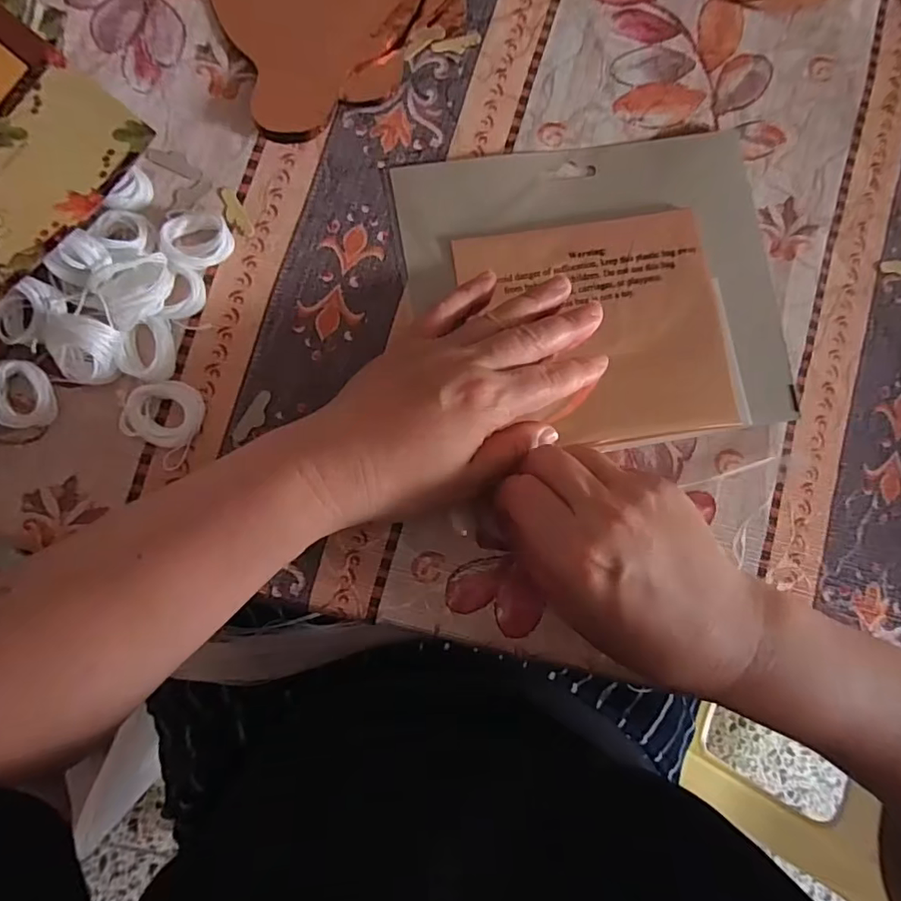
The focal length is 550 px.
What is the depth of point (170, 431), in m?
0.256
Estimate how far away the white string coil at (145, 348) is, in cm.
25.8
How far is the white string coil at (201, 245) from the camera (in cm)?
26.8
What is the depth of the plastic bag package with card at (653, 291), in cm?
28.9
